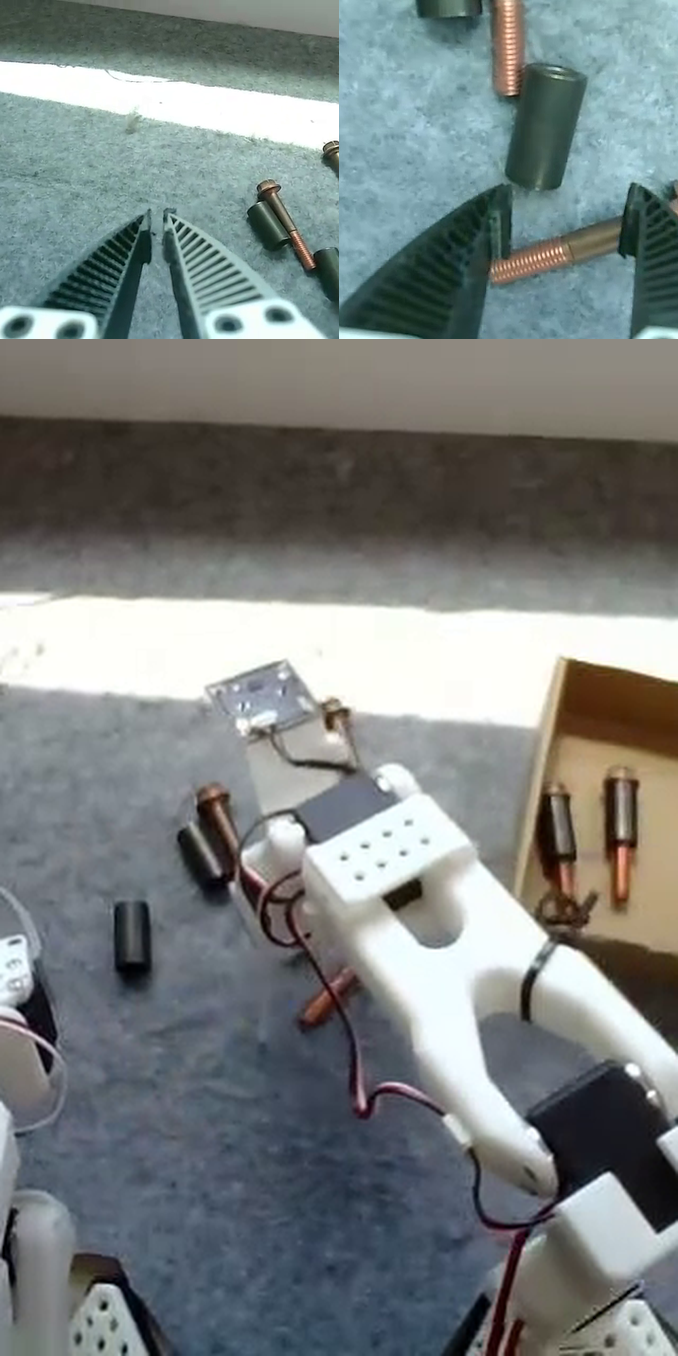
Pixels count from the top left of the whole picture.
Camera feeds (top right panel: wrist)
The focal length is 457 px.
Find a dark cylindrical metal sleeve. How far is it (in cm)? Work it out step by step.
Location: (545, 126)
Edge pixels: (531, 188), (558, 66)
Size in the image = √((558 - 531)² + (188 - 66)²) = 125 px
Physical size ≈ 3.6 cm
Depth = focal length · physical size / size in the image = 457 · 3.6 / 125 = 13.2 cm
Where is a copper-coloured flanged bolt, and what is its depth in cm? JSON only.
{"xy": [586, 242], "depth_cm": 14.2}
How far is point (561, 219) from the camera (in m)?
0.149
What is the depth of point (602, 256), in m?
0.151
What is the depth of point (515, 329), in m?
0.160
